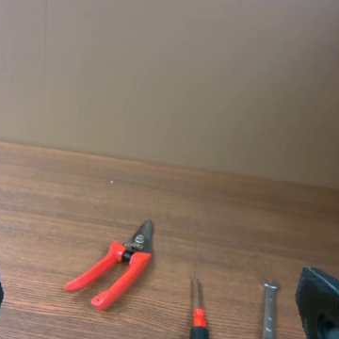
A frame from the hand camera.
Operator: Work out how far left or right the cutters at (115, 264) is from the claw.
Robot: left: 4.1 centimeters
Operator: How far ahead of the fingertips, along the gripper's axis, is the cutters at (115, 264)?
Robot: ~21.1 centimeters
